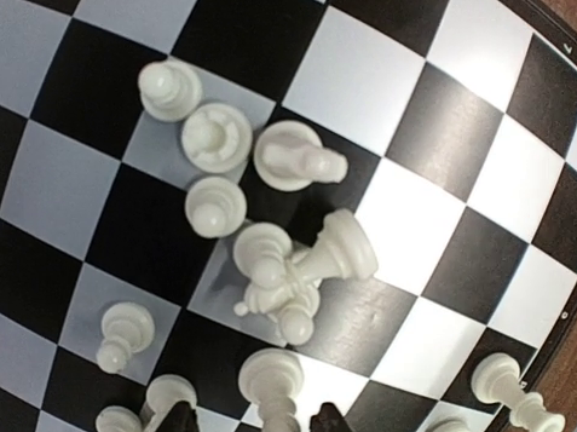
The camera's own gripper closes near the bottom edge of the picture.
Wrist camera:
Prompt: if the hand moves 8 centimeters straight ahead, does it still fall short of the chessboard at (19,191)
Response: no

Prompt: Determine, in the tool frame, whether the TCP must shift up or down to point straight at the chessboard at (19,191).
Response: up

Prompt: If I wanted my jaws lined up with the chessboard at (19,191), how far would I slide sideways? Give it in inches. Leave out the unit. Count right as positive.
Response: -2.7

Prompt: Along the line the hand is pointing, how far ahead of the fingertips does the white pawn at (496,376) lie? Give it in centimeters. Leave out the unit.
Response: 1.8

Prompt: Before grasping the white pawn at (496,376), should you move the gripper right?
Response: yes

